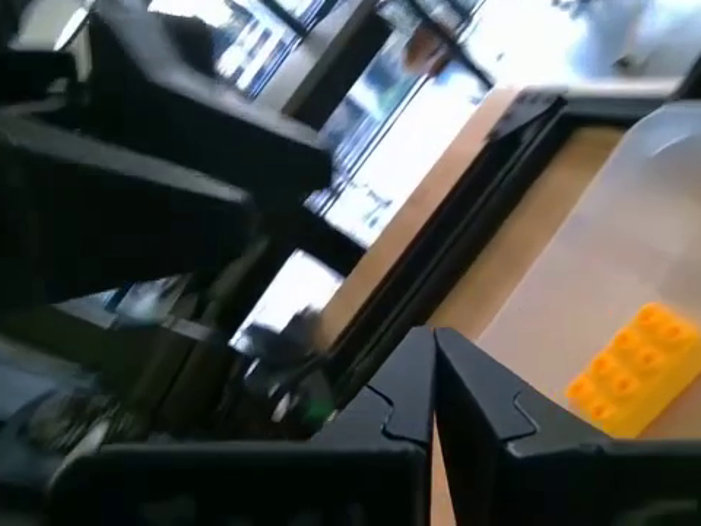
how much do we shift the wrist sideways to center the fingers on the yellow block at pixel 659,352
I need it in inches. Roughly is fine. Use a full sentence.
Lining my fingers up with the yellow block at pixel 659,352 takes a sideways move of 4 in to the right.
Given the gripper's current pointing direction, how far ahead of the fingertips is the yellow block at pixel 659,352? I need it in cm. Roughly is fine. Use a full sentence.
Ignoring sideways offset, the yellow block at pixel 659,352 is ahead of the fingertips along the tool axis by 9 cm.
